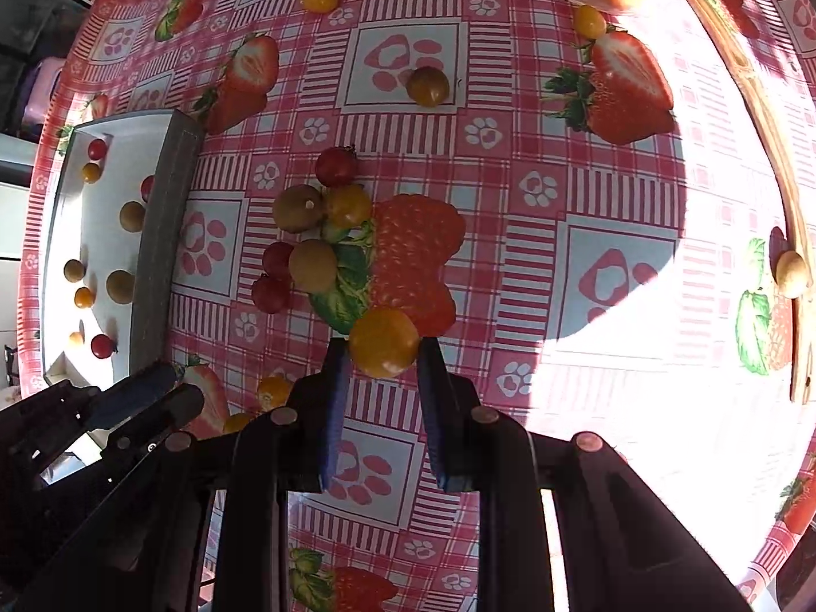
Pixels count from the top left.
Question: Is the width of the orange tomato @ <347, 204> above 10 mm? Return a boolean.
Answer: True

Question: is the dark tomato @ <337, 165> thinner than 50 mm across
Return a boolean.
Answer: True

Question: Depth check: which is nearer the camera, the red tomato @ <270, 294> or the orange-yellow tomato @ <385, 336>?
Answer: That would be the orange-yellow tomato.

